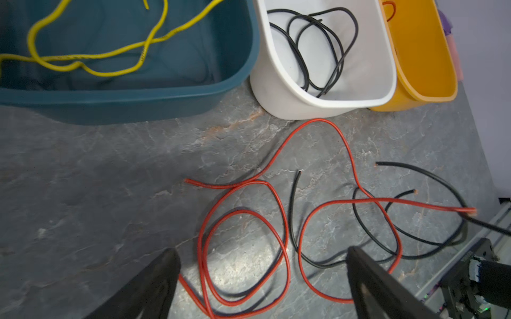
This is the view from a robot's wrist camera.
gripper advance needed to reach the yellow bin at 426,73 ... 0.26 m
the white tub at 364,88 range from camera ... 0.22 m
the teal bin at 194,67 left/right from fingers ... 0.06 m left
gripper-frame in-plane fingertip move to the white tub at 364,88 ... 0.13 m right / 0.06 m up
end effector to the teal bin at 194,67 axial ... 0.13 m
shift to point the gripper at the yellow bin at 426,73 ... 0.28 m right / 0.07 m up
